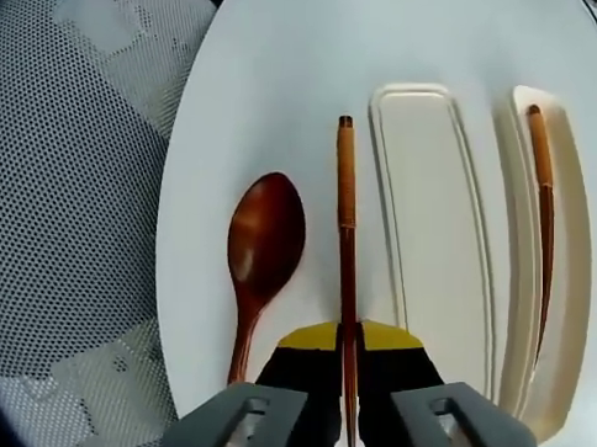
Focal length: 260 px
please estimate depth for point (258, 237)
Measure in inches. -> approximately 5.0 inches
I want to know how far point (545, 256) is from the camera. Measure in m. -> approximately 0.099 meters
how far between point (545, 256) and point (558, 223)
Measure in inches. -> approximately 1.0 inches
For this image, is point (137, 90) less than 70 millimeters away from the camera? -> no
